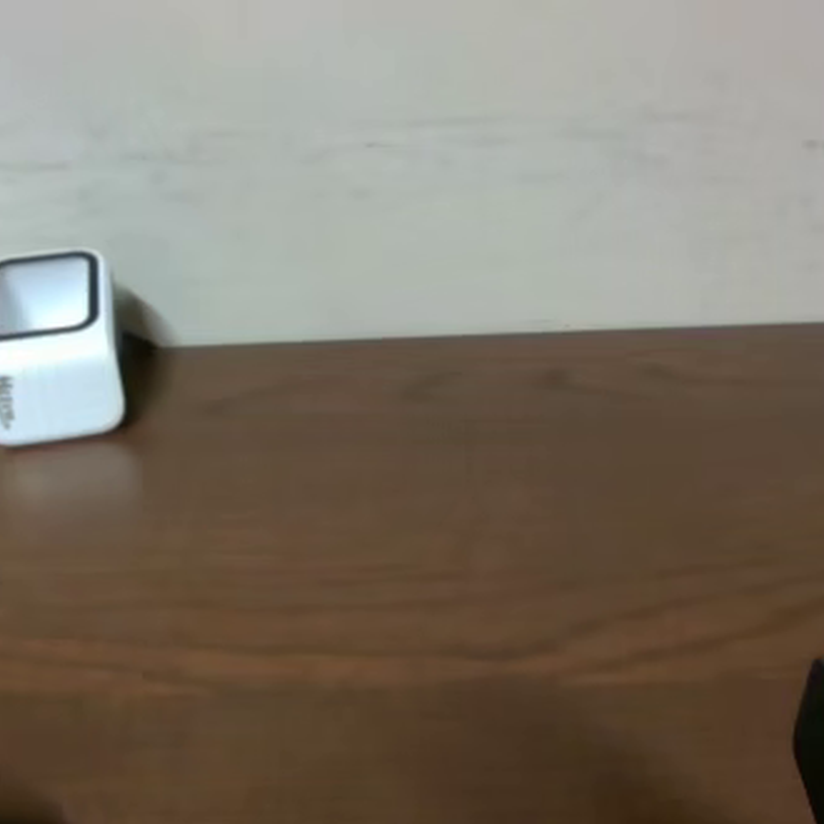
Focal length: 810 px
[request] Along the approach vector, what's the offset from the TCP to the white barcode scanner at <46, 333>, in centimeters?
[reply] 39.2 cm more.
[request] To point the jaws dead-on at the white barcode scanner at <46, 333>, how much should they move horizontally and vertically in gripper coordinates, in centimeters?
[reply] Go 19.9 cm left and 6.7 cm down.
